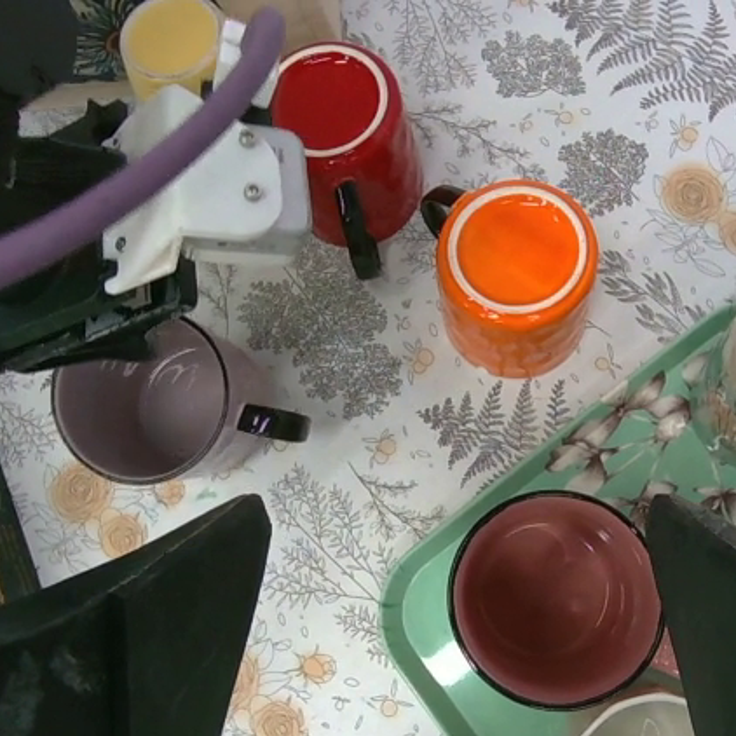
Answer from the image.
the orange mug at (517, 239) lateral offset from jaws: Right 3.1 centimetres
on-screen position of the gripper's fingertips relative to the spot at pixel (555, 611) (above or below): Above
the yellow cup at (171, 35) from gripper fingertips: 34.5 centimetres
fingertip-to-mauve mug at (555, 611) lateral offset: Right 4.1 centimetres
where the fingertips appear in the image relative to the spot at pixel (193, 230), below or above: Below
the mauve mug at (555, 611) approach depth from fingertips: 4.2 centimetres
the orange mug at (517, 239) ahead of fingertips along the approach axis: 21.4 centimetres
